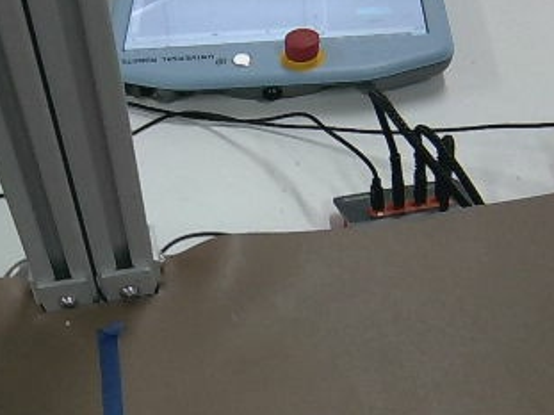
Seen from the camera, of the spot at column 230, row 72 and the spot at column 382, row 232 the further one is the spot at column 230, row 72.
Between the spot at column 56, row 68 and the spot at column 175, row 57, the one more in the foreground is the spot at column 56, row 68.
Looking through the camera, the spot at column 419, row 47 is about 720 millimeters away.
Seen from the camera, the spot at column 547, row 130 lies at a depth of 685 millimeters.
